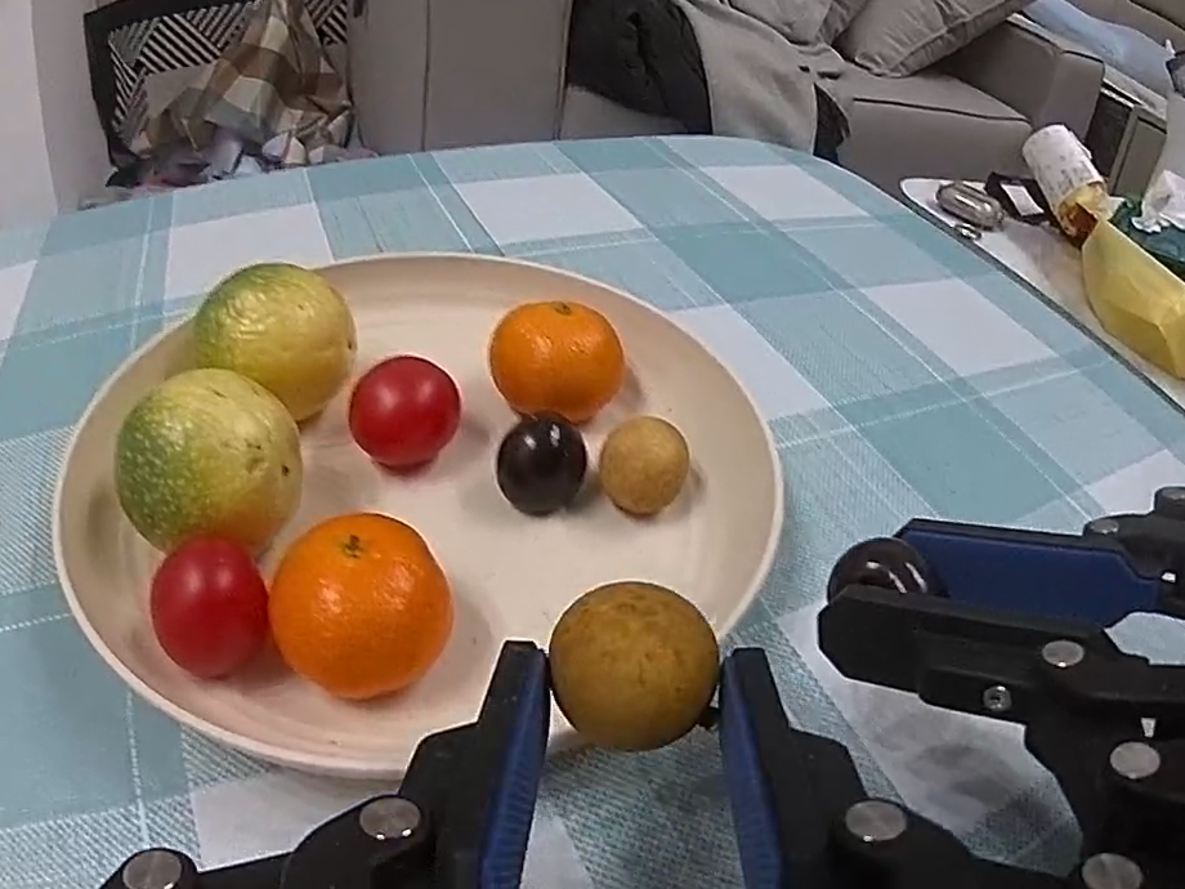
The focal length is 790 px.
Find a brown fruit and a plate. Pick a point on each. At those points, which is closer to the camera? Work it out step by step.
Brown fruit: at (629, 652), depth ≈ 12.4 cm
Plate: at (514, 570), depth ≈ 23.4 cm
Compare the depths: 12.4 < 23.4
Closer to the camera: brown fruit
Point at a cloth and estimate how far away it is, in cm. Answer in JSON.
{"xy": [908, 391], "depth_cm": 34.5}
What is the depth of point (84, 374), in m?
0.281
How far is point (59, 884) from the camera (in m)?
0.138
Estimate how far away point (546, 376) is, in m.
0.264
